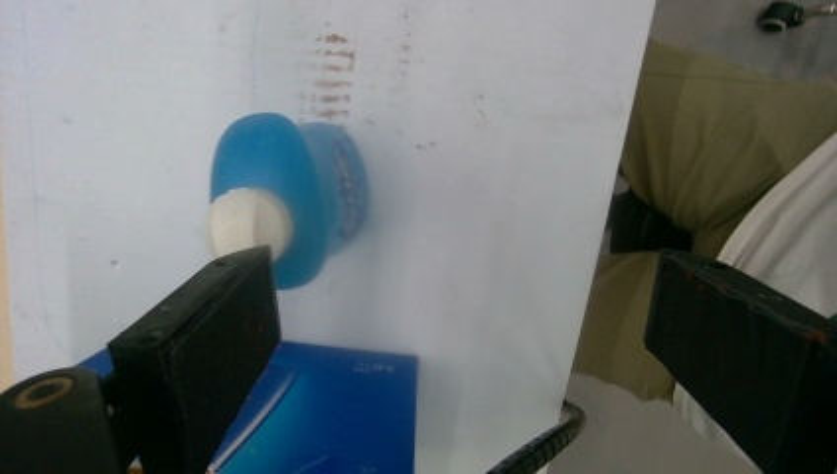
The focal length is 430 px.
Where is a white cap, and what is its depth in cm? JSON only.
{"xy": [251, 222], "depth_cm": 16.4}
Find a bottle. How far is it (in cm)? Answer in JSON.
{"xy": [289, 192], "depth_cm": 18.7}
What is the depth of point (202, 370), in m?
0.068
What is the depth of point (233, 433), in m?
0.256
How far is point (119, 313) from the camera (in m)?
0.378
